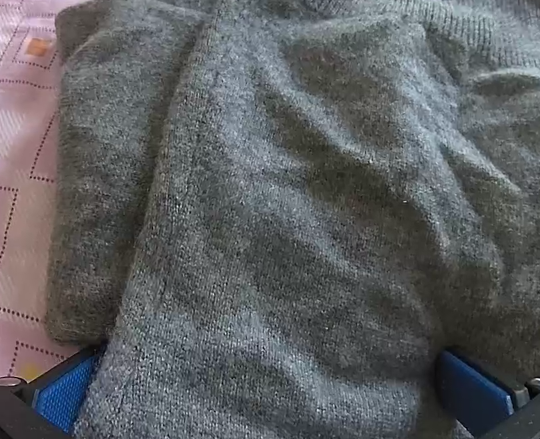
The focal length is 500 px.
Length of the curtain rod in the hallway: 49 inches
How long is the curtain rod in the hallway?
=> The curtain rod in the hallway is 49 inches long.
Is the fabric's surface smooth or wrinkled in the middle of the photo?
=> It is wrinkled, with soft creases running across it.
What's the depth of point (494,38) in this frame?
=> About 0.177m.
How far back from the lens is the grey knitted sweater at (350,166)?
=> About 0.144m.
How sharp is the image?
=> Slightly soft and grainy
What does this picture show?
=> A grey knitted garment lies on a pink patterned cloth, with a blue-padded gripper finger at each lower corner.
